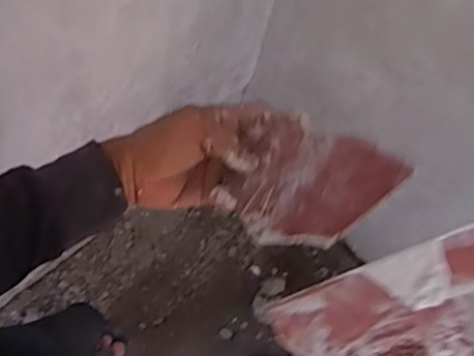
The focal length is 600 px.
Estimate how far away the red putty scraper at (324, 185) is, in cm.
46.8
